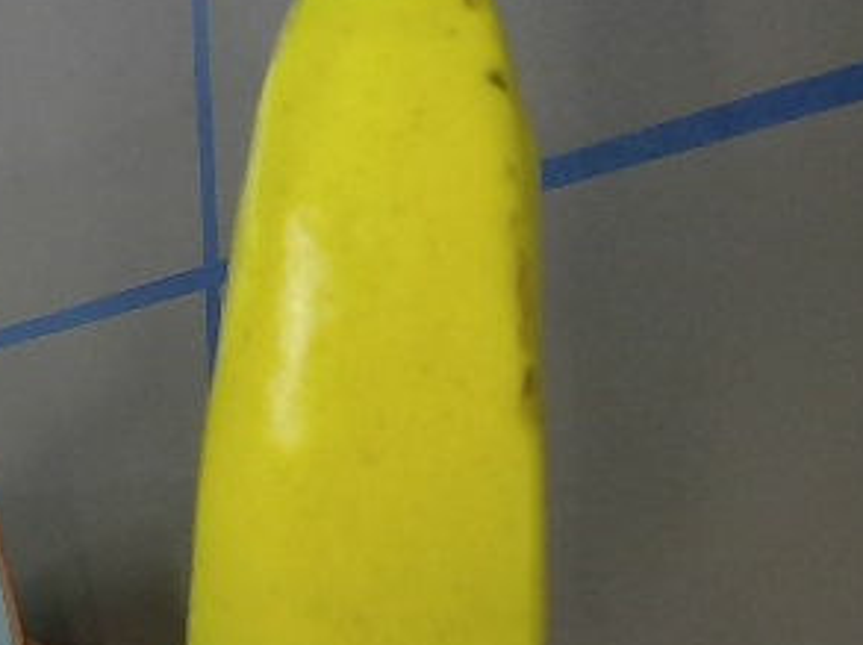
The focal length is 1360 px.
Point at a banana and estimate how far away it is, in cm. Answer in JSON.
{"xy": [366, 634], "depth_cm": 11.3}
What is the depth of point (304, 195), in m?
0.13
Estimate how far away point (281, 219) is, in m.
0.13
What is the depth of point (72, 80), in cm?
67.1
